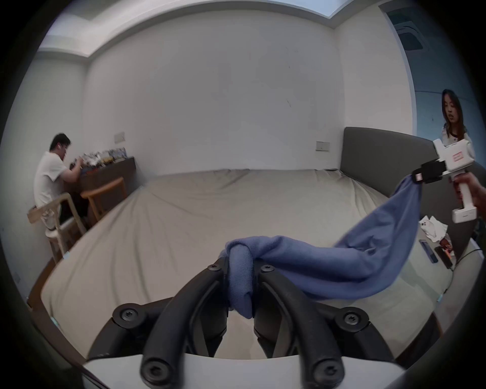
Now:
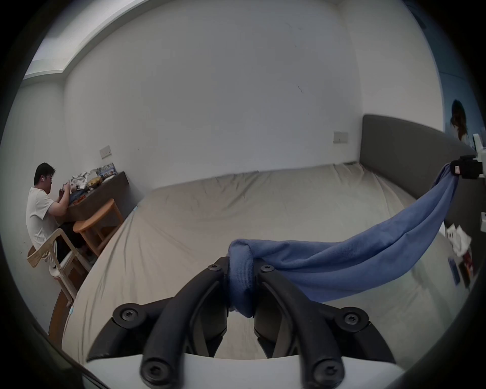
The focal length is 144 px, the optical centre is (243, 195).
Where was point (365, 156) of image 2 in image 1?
[345, 164]
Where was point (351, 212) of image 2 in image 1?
[320, 197]
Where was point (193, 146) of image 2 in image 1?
[197, 142]
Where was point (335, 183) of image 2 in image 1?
[312, 180]
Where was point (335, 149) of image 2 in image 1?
[317, 156]
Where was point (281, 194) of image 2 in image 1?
[264, 183]
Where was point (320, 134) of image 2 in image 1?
[304, 142]
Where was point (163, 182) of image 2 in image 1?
[167, 171]
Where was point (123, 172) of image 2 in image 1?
[132, 158]
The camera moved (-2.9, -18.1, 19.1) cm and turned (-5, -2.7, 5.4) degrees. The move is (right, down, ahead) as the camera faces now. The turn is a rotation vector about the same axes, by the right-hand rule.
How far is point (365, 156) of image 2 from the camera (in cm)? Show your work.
Same point in image 1: (345, 164)
Lens distortion: too large to triangulate
Depth by eye ≈ 97.8 cm
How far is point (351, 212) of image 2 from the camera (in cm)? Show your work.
Same point in image 1: (320, 197)
Lens distortion: too large to triangulate
Depth by eye ≈ 56.5 cm
